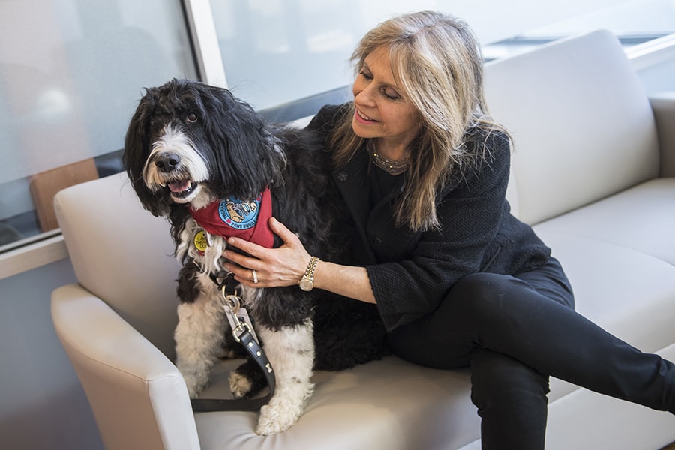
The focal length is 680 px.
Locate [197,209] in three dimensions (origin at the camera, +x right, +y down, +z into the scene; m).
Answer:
(-0.31, -0.03, 1.50)

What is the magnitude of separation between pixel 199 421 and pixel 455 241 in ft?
2.53

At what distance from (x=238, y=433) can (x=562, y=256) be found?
1.19m

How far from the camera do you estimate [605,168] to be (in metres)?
2.58

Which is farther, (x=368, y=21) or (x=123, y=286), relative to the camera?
(x=368, y=21)

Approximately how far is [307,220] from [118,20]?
0.96 meters

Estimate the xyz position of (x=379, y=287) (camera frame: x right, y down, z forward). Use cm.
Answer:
(10, 15, 167)

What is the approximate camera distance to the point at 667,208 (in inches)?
94.6

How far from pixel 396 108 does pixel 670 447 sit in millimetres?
1368

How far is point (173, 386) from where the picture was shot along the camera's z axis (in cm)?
140

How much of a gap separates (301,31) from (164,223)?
3.21 ft

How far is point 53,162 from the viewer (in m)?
2.06

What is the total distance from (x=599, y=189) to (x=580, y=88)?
15.3 inches

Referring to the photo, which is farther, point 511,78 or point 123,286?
point 511,78

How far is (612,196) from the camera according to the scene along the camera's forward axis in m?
2.65

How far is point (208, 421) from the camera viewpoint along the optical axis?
5.41 ft

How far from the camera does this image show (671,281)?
78.0 inches

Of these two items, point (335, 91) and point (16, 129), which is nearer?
point (16, 129)

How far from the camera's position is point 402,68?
1.56 metres

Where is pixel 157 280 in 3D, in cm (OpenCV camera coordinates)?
(-51, 16, 192)

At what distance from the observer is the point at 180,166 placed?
1.33 metres

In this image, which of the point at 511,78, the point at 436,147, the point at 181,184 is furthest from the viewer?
the point at 511,78

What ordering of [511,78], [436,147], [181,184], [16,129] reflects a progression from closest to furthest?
[181,184] → [436,147] → [16,129] → [511,78]
